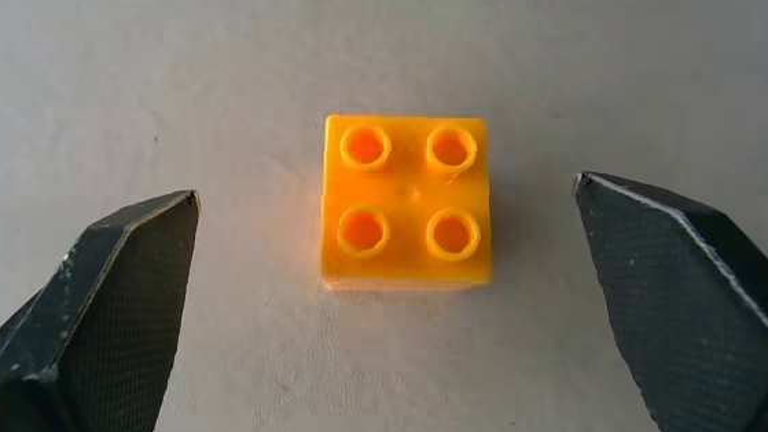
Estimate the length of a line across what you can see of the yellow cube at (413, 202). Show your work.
Actual size ~ 3.1 cm
Endpoints: (323, 202), (488, 202)
Apparent size = 488 - 323 = 165 px
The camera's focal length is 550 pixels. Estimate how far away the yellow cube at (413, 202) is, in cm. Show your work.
Distance = focal length * actual size / apparent size = 550 * 3.1 / 165 = 10.3 cm
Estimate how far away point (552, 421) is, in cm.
11.5
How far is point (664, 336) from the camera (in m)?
0.07
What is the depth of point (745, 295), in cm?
6.2
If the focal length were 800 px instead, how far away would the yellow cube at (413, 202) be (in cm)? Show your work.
Distance = focal length * actual size / apparent size = 800 * 3.1 / 165 = 15.0 cm
